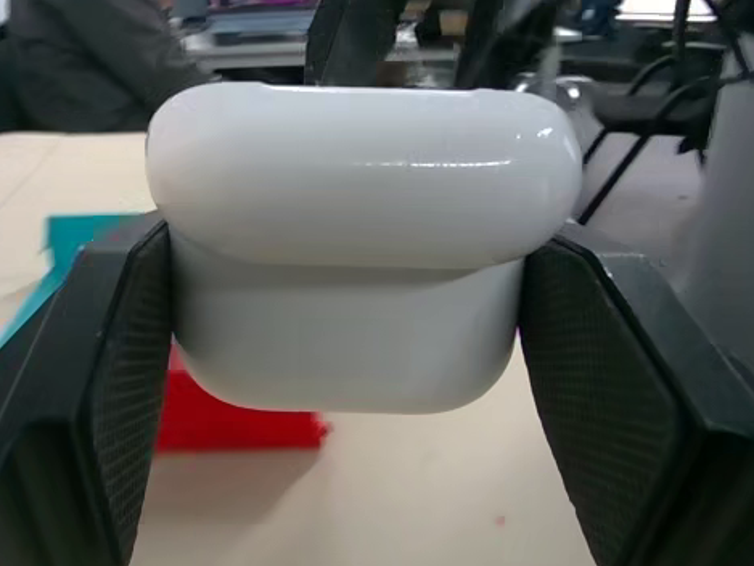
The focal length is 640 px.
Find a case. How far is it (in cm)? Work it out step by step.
Location: (364, 246)
Endpoints: (173, 243), (526, 255)
Apparent size = sqrt((526 - 173)^2 + (255 - 243)^2) = 353 px
Real size: about 4.7 cm
Depth = focal length * real size / apparent size = 640 * 4.7 / 353 = 8.5 cm
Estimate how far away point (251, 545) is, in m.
0.23
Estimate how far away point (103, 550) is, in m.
0.07
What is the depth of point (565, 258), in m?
0.08
